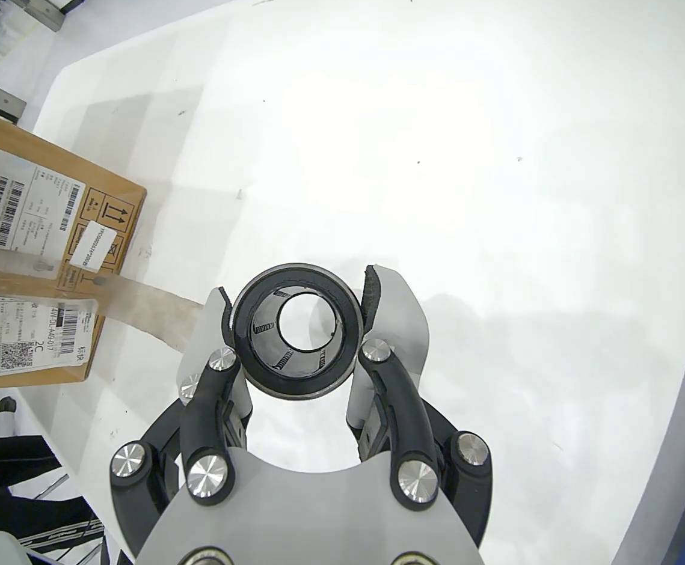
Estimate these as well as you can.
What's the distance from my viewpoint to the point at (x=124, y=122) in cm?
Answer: The camera is 35.8 centimetres from the point at (x=124, y=122).
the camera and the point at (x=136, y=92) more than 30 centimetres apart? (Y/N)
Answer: Y
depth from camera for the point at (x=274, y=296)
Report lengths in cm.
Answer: About 10.8 centimetres.
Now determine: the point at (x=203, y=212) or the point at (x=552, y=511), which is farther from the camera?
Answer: It's the point at (x=203, y=212).
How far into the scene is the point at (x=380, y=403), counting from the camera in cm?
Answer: The point at (x=380, y=403) sits about 7.9 centimetres away.
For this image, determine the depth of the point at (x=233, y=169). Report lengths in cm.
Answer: Somewhere near 25.7 centimetres.
